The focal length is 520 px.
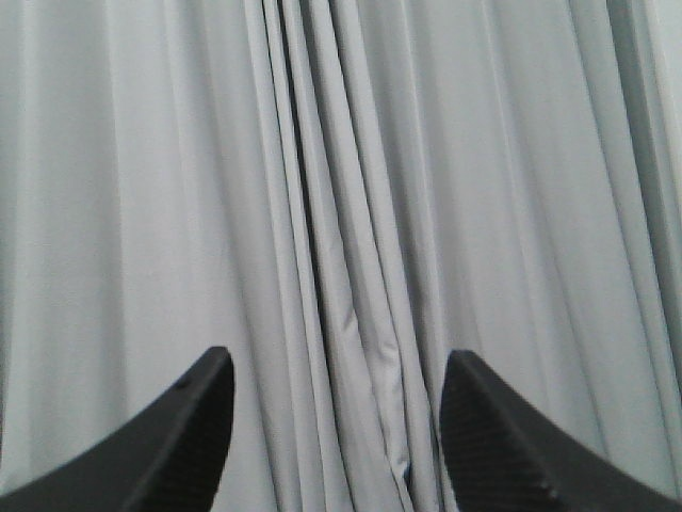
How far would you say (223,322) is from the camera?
0.73 metres

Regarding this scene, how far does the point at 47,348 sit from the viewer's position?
0.67 metres

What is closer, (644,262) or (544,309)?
(544,309)

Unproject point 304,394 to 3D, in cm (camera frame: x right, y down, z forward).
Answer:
(-5.2, 22.4, 73.7)

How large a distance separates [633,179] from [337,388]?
62.6 centimetres

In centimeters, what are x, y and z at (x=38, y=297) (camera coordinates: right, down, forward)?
(-38.4, 8.0, 67.3)

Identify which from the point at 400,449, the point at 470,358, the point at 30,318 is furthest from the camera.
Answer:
the point at 400,449

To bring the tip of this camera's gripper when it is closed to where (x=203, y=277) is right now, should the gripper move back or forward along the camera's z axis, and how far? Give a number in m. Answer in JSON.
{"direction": "forward", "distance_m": 0.612}

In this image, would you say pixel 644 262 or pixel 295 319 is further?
pixel 644 262

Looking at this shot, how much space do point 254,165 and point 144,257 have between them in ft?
0.67

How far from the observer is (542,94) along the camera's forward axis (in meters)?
0.92

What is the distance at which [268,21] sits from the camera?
789 mm

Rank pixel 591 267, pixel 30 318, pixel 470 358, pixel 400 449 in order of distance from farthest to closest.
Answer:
pixel 591 267
pixel 400 449
pixel 30 318
pixel 470 358

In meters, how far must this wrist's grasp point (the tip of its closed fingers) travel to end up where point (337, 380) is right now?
0.67

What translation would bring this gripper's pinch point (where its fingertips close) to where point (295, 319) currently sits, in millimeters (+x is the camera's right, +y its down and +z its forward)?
(-65, 88, 627)

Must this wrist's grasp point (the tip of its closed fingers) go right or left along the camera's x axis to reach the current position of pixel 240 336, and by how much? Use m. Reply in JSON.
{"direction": "left", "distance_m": 0.142}

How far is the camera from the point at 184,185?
2.436 feet

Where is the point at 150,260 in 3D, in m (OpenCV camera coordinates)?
(-0.271, 0.038, 0.750)

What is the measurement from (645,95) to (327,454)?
0.82 meters

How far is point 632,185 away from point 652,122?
5.12 inches

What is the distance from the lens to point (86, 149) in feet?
2.43

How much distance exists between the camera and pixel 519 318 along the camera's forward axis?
2.786 feet

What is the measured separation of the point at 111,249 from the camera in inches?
29.23

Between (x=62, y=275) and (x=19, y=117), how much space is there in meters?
0.22

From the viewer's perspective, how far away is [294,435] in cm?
74.6

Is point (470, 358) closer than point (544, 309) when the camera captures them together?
Yes

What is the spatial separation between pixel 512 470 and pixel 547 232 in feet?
2.86
